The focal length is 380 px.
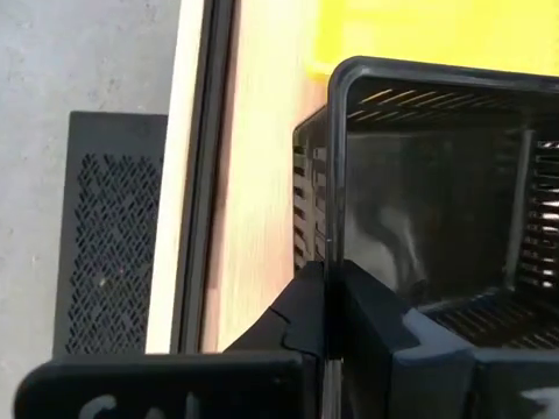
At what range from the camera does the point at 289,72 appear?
0.860ft

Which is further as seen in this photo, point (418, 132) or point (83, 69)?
point (83, 69)

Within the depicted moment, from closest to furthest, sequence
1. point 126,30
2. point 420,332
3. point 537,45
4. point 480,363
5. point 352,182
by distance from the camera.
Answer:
point 480,363
point 420,332
point 352,182
point 537,45
point 126,30

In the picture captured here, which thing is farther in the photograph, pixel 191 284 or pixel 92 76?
pixel 92 76

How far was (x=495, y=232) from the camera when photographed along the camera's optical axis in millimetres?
198

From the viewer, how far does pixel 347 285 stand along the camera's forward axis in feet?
0.28

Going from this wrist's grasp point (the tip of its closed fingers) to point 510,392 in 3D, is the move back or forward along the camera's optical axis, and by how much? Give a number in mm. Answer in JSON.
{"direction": "back", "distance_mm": 74}

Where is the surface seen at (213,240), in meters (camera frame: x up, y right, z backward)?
(-0.023, -0.049, -0.285)

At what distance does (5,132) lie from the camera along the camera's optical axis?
1.29 m

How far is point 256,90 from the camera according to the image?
0.876ft

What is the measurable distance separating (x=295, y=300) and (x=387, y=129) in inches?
4.89

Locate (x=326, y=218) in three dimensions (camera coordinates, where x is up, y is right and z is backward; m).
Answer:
(-0.002, 0.012, -0.095)

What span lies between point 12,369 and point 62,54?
106.5cm

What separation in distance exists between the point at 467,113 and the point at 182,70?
0.23 meters

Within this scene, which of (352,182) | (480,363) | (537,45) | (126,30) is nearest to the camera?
(480,363)

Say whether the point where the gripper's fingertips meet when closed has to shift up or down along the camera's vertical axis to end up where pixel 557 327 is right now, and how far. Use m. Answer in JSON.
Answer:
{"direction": "down", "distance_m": 0.035}

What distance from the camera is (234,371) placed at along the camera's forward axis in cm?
3.5

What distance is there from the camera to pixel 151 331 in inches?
11.72

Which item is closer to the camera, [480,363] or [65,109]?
[480,363]

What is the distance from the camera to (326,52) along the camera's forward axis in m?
0.20

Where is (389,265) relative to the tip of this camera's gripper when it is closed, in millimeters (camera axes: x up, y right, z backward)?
(-8, 42, -80)

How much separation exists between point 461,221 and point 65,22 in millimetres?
1505

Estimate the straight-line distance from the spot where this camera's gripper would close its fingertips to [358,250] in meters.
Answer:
0.08

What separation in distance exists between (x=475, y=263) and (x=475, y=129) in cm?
7.1

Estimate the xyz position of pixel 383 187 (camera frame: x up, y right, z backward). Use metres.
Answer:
(0.011, 0.051, -0.184)

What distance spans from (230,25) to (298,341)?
0.922ft

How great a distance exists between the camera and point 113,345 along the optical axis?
599 mm
